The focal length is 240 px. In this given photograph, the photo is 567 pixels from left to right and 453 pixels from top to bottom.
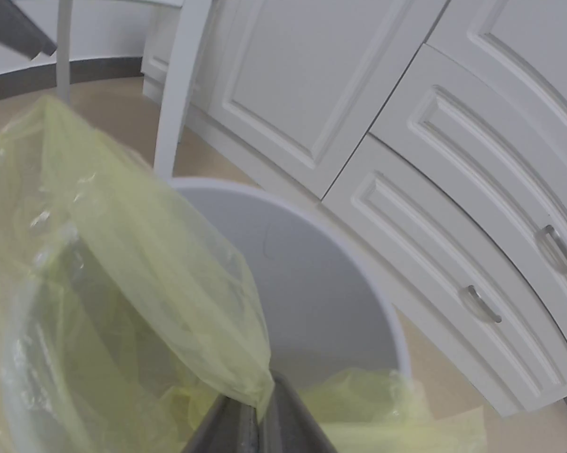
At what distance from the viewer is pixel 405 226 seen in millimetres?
462

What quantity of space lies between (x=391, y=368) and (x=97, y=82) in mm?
1214

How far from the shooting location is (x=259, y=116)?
0.55m

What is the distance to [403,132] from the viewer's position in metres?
0.40

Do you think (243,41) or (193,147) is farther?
(193,147)

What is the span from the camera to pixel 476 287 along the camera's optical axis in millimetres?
410

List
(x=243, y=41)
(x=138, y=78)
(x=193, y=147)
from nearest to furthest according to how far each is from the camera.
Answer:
1. (x=243, y=41)
2. (x=193, y=147)
3. (x=138, y=78)

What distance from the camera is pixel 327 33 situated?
0.40 meters

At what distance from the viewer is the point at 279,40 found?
1.468ft

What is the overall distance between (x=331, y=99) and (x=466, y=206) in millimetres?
311

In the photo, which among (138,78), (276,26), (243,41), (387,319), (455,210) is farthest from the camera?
(138,78)

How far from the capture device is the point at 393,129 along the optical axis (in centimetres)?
40.6

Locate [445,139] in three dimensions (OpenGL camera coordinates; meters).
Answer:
(0.271, 0.146, -0.364)

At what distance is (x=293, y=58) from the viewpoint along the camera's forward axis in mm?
450

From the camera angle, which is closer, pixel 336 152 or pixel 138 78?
pixel 336 152

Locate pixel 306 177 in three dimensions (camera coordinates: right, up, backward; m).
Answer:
(0.052, 0.109, -0.545)

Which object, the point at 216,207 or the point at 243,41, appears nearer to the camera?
the point at 216,207

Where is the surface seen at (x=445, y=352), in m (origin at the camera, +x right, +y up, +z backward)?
(0.403, -0.293, -0.496)

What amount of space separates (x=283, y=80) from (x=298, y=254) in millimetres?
430

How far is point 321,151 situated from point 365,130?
102 millimetres

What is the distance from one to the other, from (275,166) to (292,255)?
411mm

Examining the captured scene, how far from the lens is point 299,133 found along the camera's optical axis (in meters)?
0.52

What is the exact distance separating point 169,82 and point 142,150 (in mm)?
408
